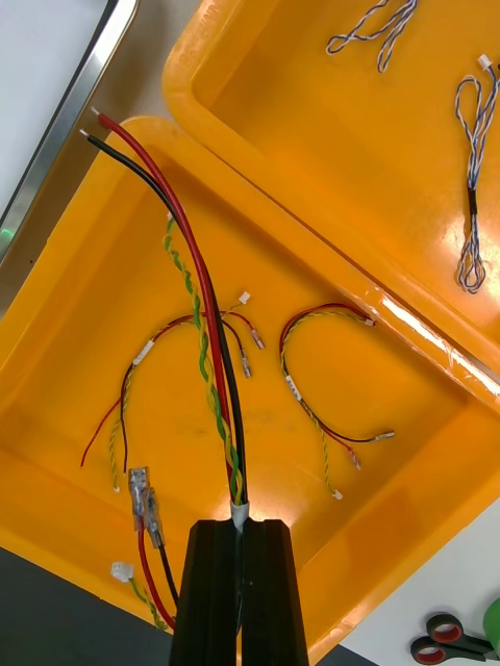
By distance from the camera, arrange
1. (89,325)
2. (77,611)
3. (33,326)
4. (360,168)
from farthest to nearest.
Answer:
(77,611) > (89,325) > (360,168) > (33,326)

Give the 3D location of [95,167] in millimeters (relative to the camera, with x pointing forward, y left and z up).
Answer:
(219, 78, 89)

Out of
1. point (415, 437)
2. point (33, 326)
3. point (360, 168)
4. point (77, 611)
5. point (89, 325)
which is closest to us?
point (33, 326)

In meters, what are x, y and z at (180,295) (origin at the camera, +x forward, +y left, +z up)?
(0.306, 0.045, 0.028)

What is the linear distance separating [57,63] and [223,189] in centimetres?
14.7

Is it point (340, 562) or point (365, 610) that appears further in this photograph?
point (340, 562)

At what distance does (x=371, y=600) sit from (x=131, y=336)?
0.898 feet

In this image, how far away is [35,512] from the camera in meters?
0.316

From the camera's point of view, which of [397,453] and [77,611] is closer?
[397,453]

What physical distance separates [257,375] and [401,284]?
132 mm

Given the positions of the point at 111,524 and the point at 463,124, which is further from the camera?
the point at 111,524

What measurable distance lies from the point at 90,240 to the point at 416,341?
0.679 feet

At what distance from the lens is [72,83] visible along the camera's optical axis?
0.261 m

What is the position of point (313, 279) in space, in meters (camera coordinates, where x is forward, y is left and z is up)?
(0.304, -0.053, 0.039)

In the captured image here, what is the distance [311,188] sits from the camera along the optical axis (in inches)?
11.23

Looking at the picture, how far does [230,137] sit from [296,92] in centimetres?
8.4

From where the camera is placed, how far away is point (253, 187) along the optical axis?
0.735ft

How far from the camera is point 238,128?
273mm

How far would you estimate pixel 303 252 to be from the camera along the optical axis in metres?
0.235

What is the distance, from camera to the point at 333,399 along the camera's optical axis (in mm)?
333

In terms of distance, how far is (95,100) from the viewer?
0.268 metres

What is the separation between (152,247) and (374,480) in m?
0.269

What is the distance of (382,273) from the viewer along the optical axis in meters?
0.240
